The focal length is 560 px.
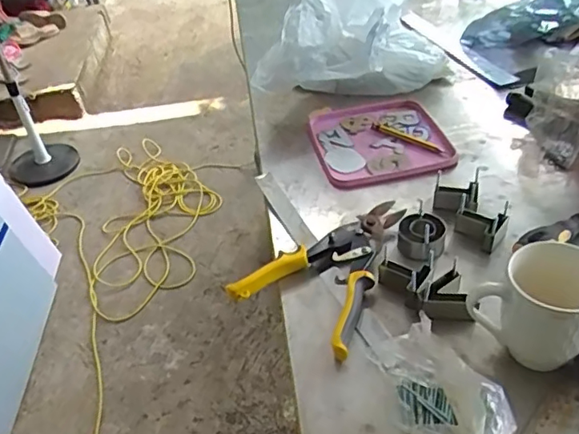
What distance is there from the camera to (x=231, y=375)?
1.46 metres

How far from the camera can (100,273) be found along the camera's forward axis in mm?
1775

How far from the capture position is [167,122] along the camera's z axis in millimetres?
2320

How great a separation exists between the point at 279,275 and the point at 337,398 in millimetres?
168

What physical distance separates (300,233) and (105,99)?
2145mm

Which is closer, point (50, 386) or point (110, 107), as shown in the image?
point (50, 386)

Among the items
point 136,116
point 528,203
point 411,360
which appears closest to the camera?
point 411,360

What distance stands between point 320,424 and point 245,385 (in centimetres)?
94.1

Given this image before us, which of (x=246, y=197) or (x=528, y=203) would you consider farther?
(x=246, y=197)

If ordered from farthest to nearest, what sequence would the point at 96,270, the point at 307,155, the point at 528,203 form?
the point at 96,270 → the point at 307,155 → the point at 528,203

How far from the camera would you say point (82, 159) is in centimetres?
229.6

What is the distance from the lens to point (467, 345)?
0.57 meters

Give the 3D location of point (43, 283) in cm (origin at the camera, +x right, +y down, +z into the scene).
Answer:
(-72.9, 19.6, 165.0)

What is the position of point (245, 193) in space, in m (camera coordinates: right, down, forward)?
(-0.156, -0.084, 1.987)

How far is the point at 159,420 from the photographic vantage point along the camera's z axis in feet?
4.48

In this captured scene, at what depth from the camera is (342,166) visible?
2.702 feet

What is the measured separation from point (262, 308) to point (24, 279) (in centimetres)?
68.4

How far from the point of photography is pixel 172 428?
4.423 ft

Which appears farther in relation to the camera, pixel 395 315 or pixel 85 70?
pixel 85 70

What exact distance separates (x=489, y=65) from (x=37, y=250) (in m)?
1.35

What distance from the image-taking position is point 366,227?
69.2cm

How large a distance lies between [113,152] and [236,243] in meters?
0.79

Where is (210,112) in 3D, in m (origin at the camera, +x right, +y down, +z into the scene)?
(-0.337, -0.444, 2.381)
